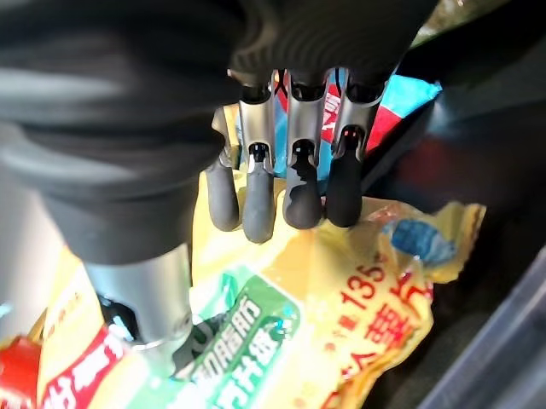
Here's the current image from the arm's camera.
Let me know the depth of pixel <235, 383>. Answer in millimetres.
109 millimetres

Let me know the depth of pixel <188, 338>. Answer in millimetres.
113 millimetres

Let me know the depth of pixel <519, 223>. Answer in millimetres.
107 millimetres

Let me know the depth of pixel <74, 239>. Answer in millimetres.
60 millimetres

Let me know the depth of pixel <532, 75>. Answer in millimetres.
118 millimetres

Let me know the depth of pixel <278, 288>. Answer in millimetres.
115 millimetres

